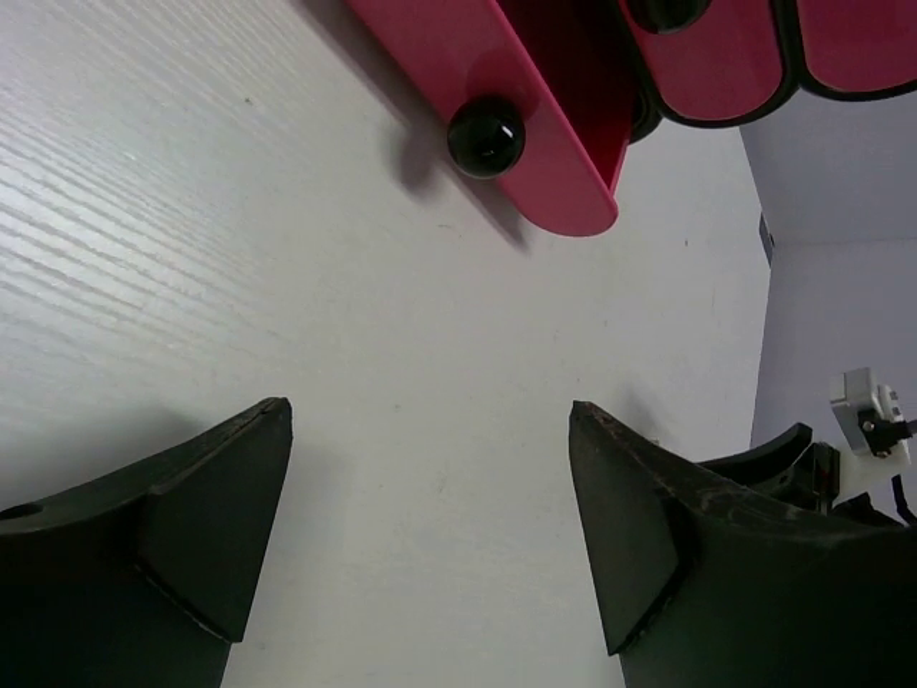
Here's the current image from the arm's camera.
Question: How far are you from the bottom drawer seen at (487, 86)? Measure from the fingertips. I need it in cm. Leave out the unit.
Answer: 13.2

